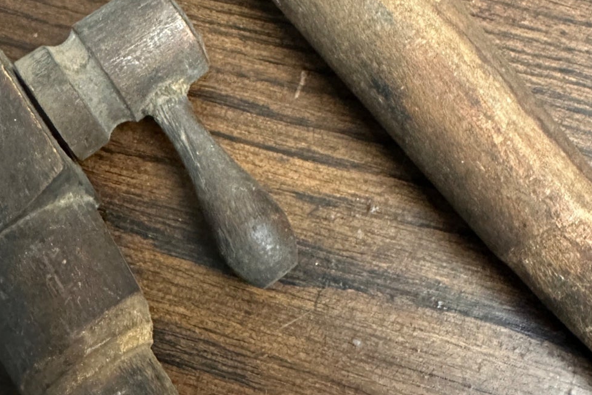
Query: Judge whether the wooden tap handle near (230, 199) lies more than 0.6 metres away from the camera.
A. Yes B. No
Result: B. No
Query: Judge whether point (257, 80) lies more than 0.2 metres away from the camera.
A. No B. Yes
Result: B. Yes
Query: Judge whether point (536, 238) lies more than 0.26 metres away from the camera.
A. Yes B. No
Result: A. Yes
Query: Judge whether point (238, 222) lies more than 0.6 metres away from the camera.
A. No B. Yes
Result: A. No
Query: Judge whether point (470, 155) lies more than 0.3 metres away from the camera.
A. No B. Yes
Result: B. Yes
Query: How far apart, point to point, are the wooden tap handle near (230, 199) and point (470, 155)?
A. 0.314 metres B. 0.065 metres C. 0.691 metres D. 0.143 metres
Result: B. 0.065 metres
